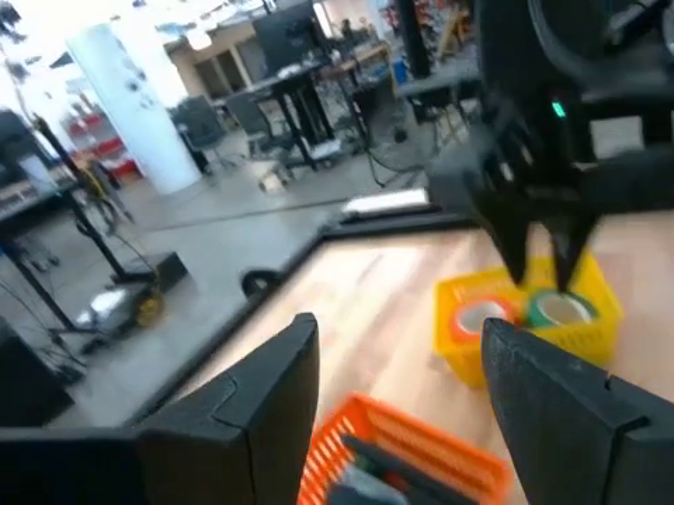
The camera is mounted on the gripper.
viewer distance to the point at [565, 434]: 7 cm
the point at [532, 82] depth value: 24 cm
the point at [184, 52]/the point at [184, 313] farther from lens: The point at [184, 52]
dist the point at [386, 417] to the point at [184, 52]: 570 cm
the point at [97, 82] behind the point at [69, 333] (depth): 170 cm
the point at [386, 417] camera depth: 35 cm
